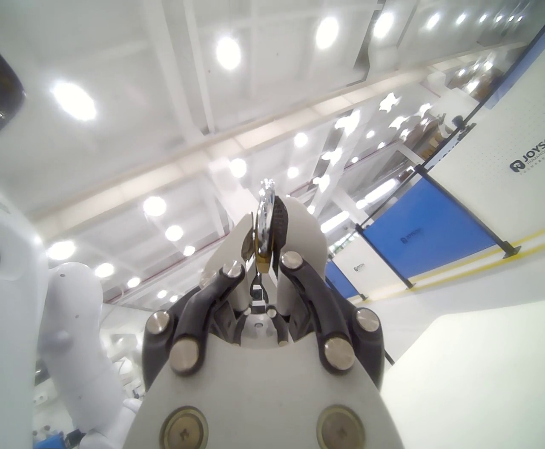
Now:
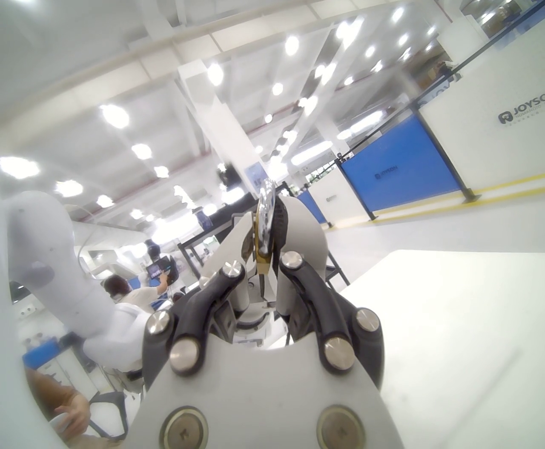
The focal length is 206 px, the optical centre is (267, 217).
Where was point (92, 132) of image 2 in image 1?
[132, 219]
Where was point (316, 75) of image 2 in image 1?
[326, 159]
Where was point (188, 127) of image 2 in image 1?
[215, 210]
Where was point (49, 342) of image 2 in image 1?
[55, 437]
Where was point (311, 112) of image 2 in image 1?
[325, 188]
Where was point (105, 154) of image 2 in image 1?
[140, 238]
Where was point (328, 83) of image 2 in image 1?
[337, 164]
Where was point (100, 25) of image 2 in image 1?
[148, 137]
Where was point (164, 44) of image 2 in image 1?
[197, 148]
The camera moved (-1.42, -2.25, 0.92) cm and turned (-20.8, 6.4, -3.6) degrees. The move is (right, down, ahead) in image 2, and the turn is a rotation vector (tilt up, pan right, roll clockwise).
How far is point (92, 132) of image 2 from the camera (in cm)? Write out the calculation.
In image 1: (132, 219)
Lens distortion: too large to triangulate
Depth ~ 282.5 cm
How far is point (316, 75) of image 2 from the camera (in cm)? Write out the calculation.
In image 1: (326, 159)
Lens distortion: small
Without the rotation = (326, 159) rotated by (20.8, -6.4, 3.6) degrees = (317, 72)
Shift in y = 72 - 75 = -3 px, too small to triangulate
Depth ~ 417.5 cm
